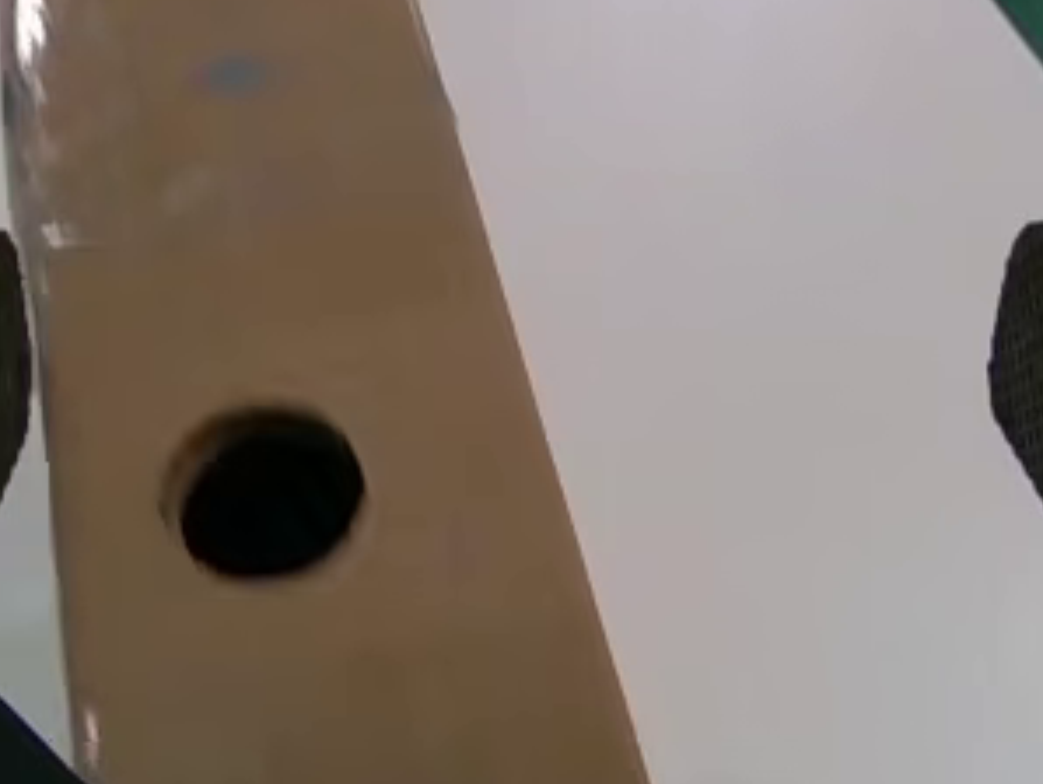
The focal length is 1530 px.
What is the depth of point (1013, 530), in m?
0.419
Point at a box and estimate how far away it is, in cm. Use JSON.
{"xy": [274, 250], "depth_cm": 17.3}
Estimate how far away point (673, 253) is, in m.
0.465
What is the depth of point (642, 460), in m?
0.429
